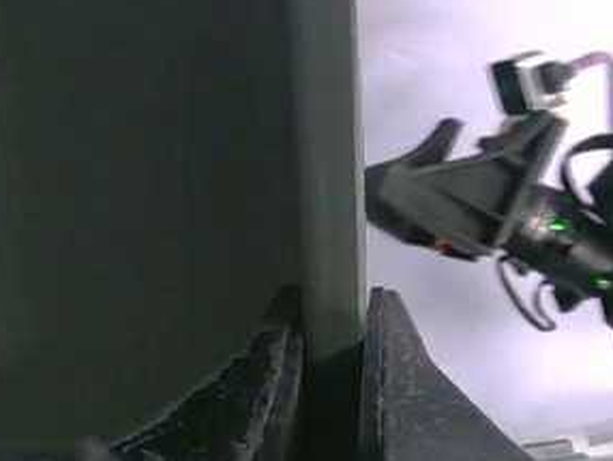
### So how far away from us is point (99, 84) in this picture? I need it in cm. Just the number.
17.7

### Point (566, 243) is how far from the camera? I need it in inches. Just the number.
22.6

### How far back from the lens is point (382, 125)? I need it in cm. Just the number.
88.9

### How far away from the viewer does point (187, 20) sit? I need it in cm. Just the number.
17.1

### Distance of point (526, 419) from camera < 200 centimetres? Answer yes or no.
Yes.

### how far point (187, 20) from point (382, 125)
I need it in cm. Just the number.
72.9

